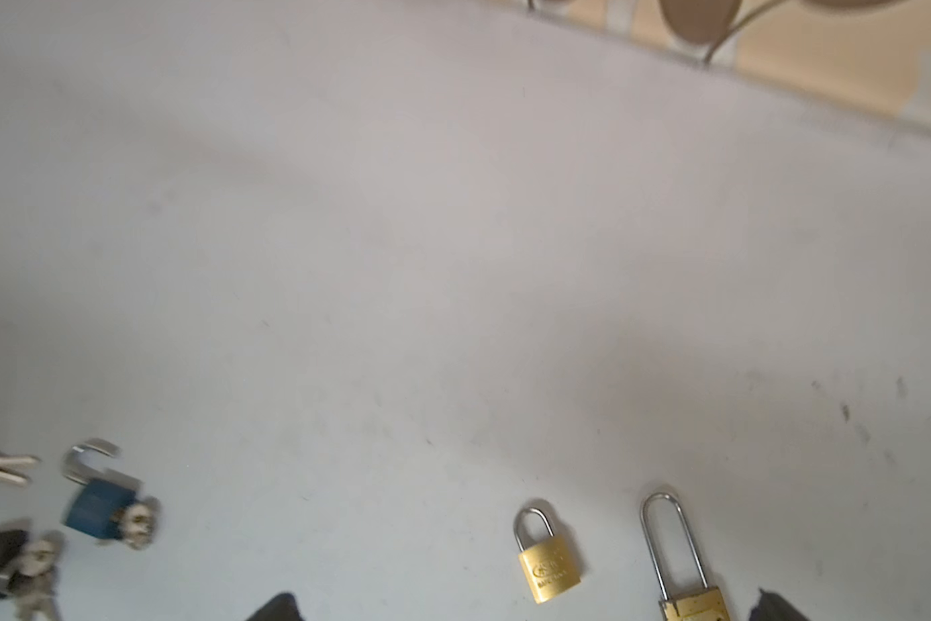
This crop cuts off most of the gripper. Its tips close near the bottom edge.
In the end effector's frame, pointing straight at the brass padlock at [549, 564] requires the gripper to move down.
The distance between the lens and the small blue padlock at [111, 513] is 9.4 inches.
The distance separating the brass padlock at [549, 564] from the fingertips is 5.5 inches.
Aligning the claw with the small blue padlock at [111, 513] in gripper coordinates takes 8.6 inches left and 3.4 inches down.
